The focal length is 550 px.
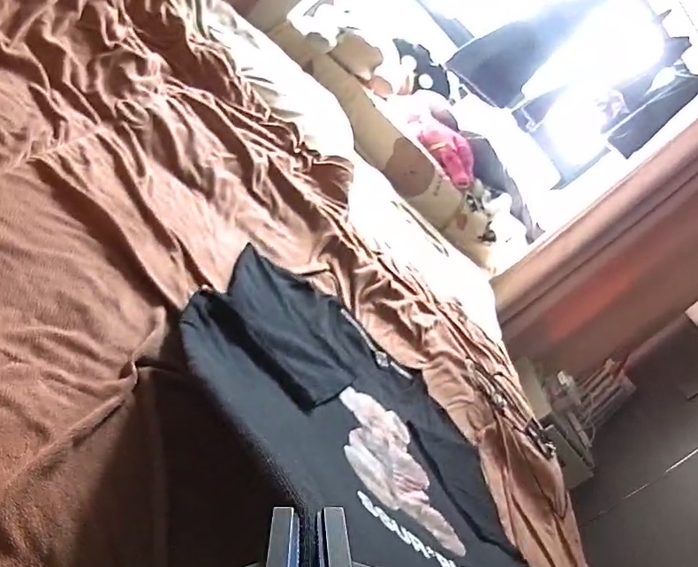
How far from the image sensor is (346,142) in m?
1.41

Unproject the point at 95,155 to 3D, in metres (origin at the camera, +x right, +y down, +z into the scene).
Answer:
(-0.285, -0.157, 0.568)

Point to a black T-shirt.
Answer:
(343,404)

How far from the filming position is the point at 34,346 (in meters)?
0.32

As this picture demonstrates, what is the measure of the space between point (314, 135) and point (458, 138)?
3.328 ft

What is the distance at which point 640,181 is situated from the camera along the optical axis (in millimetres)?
1767

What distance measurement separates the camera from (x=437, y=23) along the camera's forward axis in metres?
2.37

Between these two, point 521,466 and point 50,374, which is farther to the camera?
point 521,466

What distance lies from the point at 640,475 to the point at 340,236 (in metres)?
1.62

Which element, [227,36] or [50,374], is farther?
[227,36]

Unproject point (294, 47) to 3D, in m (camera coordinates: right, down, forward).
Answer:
(-0.163, -0.798, 1.692)

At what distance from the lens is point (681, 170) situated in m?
1.72

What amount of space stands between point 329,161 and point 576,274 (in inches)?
47.82

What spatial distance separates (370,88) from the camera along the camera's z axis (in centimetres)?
181.4

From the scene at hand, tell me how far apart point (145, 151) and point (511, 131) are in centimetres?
215.6

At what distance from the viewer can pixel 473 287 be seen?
169.4cm

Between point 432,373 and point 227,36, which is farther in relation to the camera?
point 227,36

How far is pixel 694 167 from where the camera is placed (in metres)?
1.71
